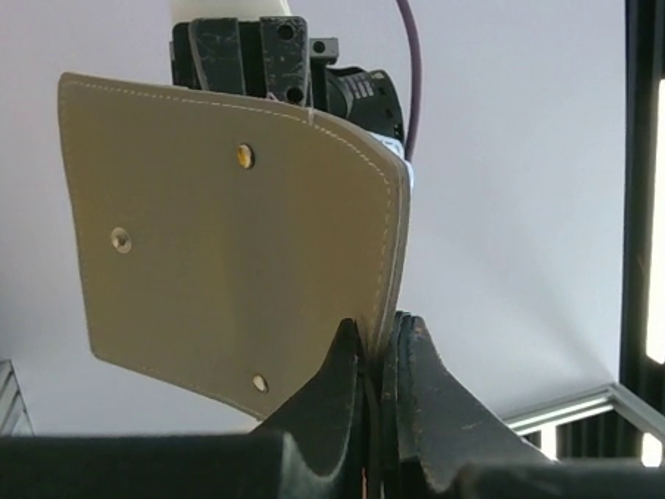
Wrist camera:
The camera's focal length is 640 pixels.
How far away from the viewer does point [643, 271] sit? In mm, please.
2517 mm.

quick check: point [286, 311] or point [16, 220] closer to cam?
Point [286, 311].

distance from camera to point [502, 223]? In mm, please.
943 mm.

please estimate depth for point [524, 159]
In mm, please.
917 mm.

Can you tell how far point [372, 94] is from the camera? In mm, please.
385 mm.

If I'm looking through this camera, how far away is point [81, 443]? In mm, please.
35 mm.

